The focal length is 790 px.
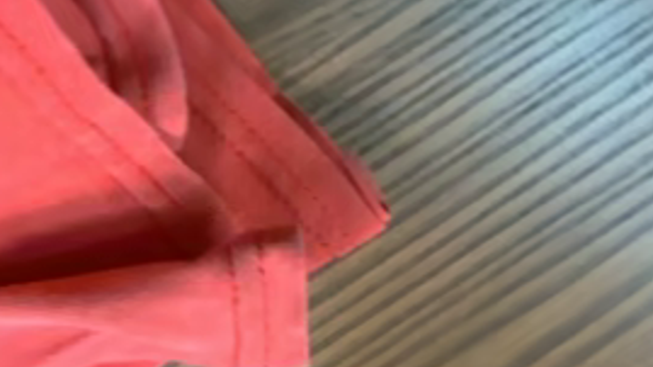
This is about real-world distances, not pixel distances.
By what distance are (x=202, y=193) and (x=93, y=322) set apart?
0.034m

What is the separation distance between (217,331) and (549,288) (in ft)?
0.392

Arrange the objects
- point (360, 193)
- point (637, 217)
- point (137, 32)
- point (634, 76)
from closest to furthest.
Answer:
point (137, 32)
point (360, 193)
point (634, 76)
point (637, 217)

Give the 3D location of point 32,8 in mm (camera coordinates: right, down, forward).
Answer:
(-51, -30, 135)

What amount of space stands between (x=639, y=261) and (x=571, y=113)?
0.208 feet

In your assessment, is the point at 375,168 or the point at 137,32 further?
the point at 375,168

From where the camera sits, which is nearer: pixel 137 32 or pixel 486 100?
pixel 137 32

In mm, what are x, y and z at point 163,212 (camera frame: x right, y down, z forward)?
(-34, 6, 167)

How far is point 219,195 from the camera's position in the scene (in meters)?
0.176

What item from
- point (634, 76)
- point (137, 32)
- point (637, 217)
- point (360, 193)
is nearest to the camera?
point (137, 32)

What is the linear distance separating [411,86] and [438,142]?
0.060 ft

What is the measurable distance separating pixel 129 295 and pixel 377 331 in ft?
0.299

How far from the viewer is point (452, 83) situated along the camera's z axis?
0.652ft

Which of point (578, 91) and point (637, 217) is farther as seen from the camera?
point (637, 217)

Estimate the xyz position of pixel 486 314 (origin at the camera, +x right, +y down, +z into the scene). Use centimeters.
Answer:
(4.8, 3.9, 23.7)

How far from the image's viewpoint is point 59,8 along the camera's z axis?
0.486 ft

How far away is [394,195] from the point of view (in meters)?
0.209

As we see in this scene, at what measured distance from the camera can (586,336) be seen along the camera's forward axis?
0.255 meters

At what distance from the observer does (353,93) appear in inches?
7.55

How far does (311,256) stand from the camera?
19.5 centimetres

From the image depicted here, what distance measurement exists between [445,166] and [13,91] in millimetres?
110

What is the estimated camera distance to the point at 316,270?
0.211 m

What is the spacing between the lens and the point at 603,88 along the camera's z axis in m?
0.214
